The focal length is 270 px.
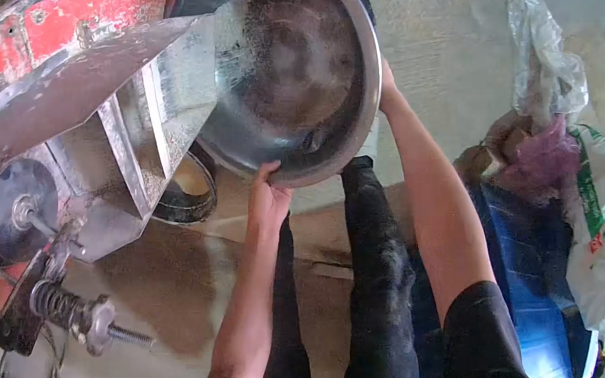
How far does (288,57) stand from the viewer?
0.465 m

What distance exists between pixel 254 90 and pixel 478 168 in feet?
2.369

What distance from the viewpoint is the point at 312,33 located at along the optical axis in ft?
1.366

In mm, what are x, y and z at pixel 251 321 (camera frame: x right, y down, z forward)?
(-73, 201, 369)

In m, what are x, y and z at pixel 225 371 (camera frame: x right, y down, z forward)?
(-0.103, 0.262, 0.312)

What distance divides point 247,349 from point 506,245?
25.13 inches

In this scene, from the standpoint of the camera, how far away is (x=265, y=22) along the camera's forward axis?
1.427ft

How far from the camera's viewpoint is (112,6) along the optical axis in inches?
9.87

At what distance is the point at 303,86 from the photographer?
0.492m

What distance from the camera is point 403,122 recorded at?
38.9cm

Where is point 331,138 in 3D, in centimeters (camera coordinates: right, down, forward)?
(5.2, -8.9, 47.7)

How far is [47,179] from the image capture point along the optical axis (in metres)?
0.196

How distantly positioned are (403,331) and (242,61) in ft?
1.852

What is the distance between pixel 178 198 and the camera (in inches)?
38.46

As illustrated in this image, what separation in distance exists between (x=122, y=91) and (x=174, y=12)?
0.736 ft

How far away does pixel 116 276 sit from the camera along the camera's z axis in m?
1.040

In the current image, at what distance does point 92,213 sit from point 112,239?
0.174 ft
